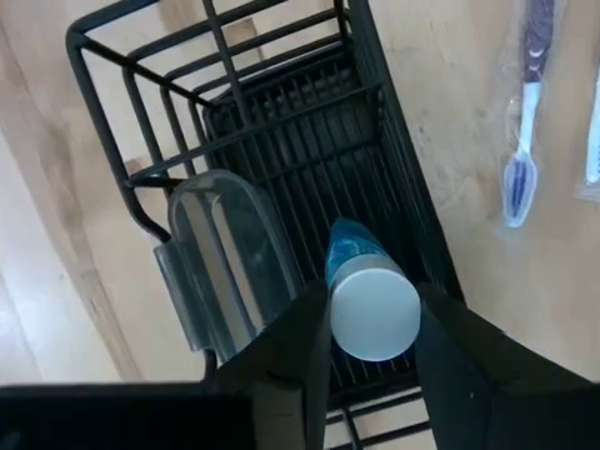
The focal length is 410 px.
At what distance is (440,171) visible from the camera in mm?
222

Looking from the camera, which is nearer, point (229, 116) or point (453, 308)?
point (453, 308)

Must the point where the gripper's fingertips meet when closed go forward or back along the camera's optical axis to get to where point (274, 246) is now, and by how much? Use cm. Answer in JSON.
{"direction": "forward", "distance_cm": 3.4}

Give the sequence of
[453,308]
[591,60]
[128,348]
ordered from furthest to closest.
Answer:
[128,348]
[591,60]
[453,308]

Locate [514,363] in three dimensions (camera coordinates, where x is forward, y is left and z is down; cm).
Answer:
(6.1, -3.4, 2.2)

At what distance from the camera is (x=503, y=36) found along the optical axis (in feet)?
0.685

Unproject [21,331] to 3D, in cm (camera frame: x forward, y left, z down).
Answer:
(27.8, 18.2, 7.0)

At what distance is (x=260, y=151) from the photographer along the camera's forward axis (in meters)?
0.226

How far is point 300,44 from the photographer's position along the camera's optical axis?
0.758ft

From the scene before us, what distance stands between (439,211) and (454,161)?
2.9 centimetres

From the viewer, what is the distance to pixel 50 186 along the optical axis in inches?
10.45

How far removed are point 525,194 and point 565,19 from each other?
9.5cm

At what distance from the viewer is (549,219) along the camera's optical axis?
0.213 meters

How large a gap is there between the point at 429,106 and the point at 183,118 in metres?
0.143

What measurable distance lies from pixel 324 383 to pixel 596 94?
21.8cm

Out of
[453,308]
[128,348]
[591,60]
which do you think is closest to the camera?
[453,308]

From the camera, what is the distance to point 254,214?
142 mm

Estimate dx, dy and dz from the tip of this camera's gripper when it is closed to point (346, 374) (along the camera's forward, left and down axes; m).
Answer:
(0.117, -0.007, 0.064)

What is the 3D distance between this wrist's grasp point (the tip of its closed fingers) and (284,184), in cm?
12.7

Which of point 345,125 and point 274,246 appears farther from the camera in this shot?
point 345,125

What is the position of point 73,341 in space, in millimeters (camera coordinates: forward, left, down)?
(273, 147, 76)

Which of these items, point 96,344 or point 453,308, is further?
point 96,344

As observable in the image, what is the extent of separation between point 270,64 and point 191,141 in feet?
0.217

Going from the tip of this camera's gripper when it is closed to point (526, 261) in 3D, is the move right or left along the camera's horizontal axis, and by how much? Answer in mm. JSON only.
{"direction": "right", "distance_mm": 109}

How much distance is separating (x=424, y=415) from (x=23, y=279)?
26.8cm

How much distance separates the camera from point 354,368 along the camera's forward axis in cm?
22.4

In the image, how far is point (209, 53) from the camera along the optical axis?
24.1 cm
